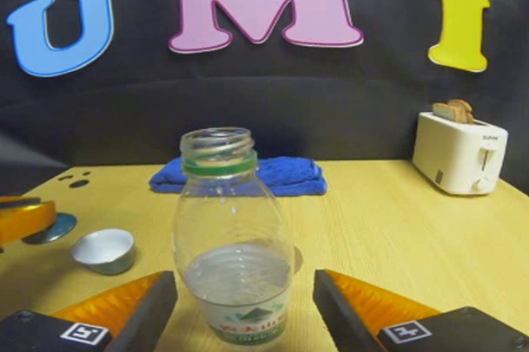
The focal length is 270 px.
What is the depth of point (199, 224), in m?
0.129
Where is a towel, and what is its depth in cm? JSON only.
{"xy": [291, 175], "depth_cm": 51.4}
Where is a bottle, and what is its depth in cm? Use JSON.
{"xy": [233, 249], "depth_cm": 12.9}
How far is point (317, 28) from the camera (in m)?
0.390
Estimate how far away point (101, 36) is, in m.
0.399
